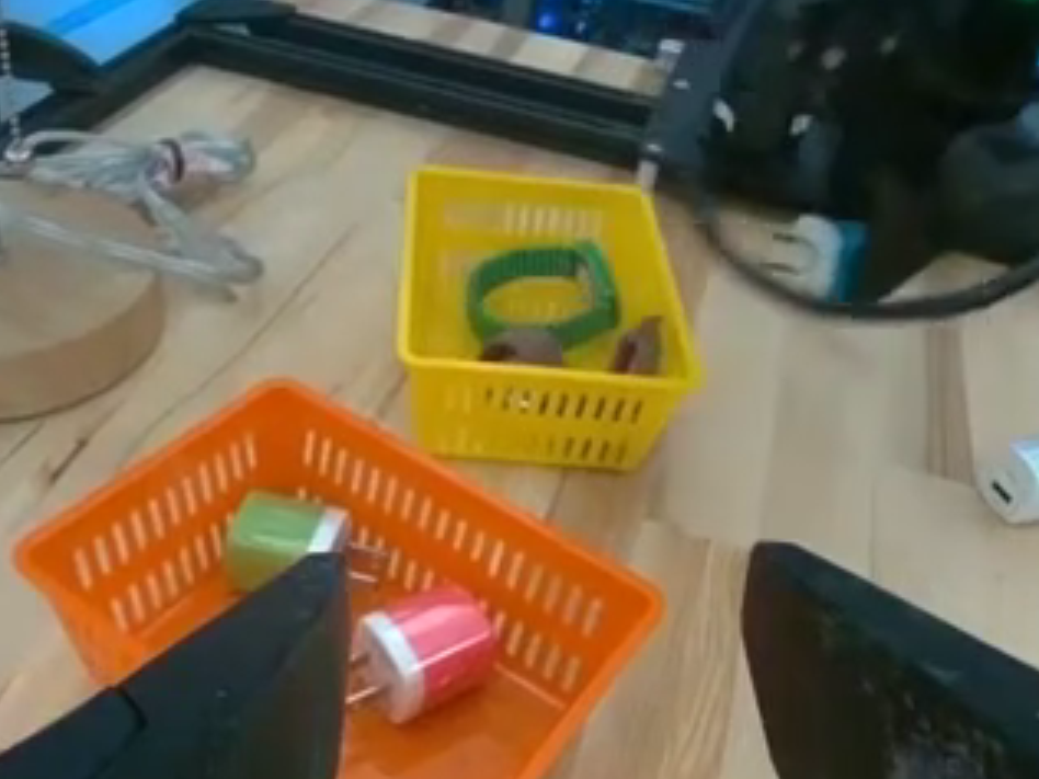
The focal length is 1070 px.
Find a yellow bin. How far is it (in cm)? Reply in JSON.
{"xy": [577, 415], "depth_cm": 40.8}
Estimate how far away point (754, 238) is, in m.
0.604
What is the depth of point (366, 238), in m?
0.556
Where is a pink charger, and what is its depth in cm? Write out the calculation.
Position in the image: (425, 642)
Endpoints: (366, 676), (491, 624)
Apparent size = sqrt((491 - 366)^2 + (676 - 624)^2) = 135 px
Actual size ≈ 4.1 cm
Depth = focal length * actual size / apparent size = 1070 * 4.1 / 135 = 32.5 cm
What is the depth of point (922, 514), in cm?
43.7
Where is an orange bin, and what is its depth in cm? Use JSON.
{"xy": [123, 560], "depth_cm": 32.6}
